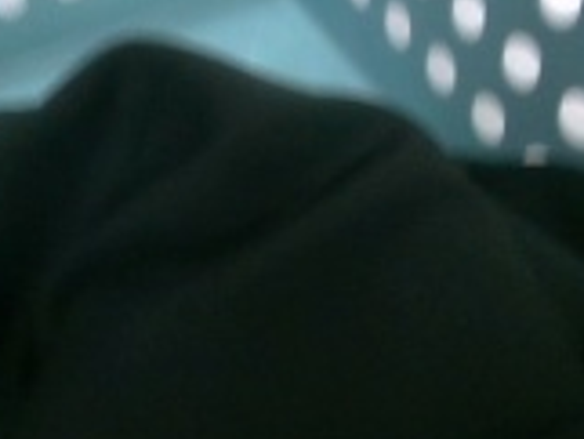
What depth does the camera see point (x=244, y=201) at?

About 0.147 m

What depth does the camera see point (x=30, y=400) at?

About 0.122 m

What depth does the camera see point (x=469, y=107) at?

About 0.169 m

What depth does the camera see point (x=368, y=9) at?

About 0.185 m

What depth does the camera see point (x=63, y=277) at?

About 0.137 m

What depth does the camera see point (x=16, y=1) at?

About 0.166 m

